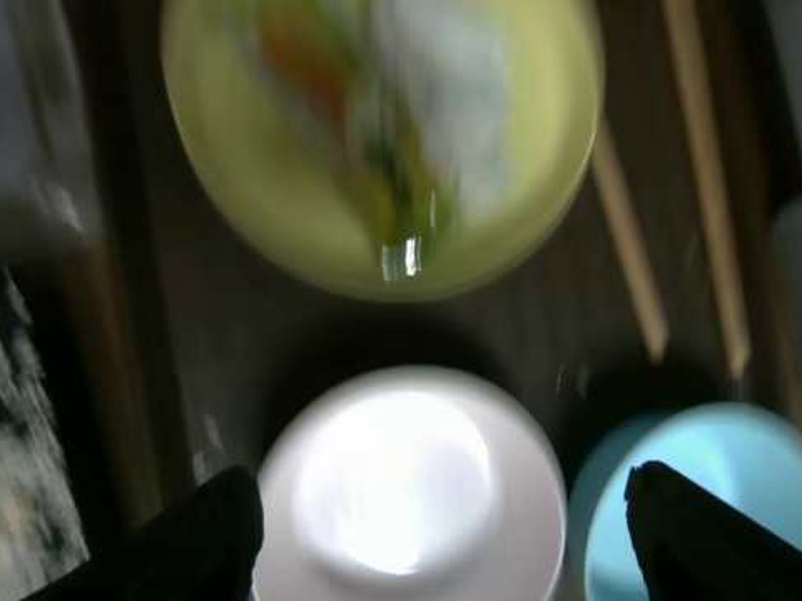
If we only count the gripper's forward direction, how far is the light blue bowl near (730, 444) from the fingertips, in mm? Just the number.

127

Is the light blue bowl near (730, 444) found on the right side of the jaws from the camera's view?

Yes.

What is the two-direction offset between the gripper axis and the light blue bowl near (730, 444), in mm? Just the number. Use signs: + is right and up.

(137, -99)

